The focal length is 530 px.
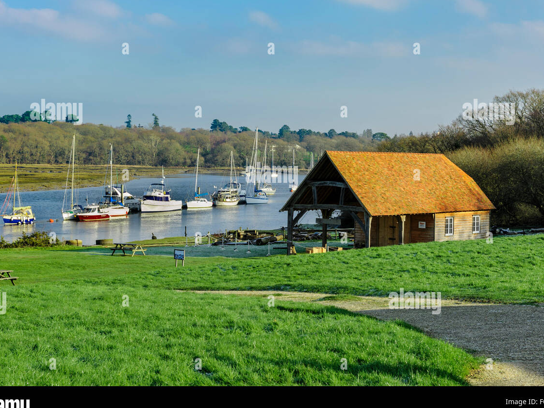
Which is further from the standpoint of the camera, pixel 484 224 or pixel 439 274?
pixel 484 224

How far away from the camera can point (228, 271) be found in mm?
23033

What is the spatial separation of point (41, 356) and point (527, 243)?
76.6ft

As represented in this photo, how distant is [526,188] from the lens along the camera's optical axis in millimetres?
49780

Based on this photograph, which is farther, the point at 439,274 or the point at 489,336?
the point at 439,274

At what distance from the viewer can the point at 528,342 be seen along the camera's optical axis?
10055mm

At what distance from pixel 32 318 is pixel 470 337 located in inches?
383

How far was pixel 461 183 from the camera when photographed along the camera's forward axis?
3802 cm

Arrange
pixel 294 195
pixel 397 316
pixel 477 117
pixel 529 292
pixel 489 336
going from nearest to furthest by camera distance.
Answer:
pixel 489 336
pixel 397 316
pixel 529 292
pixel 294 195
pixel 477 117

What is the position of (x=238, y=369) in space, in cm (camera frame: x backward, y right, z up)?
(-833, -53, -260)

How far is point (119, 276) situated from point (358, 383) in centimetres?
1714

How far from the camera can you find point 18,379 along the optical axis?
7816 mm

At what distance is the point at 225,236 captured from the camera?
50.3 metres

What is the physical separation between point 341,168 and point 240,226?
43612 mm

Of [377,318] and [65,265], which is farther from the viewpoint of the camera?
[65,265]

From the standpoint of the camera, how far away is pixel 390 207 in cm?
3115

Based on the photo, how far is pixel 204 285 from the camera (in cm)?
1985

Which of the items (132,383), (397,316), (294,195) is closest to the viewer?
(132,383)

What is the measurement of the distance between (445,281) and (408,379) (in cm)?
1062

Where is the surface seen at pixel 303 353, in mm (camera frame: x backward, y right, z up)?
(-9076, 539, -2556)

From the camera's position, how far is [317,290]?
698 inches

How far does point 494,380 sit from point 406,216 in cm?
2698
